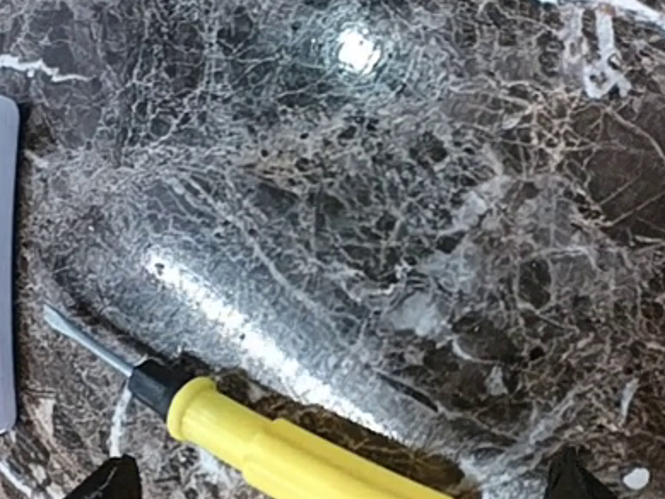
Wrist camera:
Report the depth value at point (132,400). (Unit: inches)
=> Point (132,400) sits about 7.0 in away.
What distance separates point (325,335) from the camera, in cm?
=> Approximately 14.8 cm.
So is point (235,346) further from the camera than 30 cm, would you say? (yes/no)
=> no
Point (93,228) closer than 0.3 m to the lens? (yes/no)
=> yes
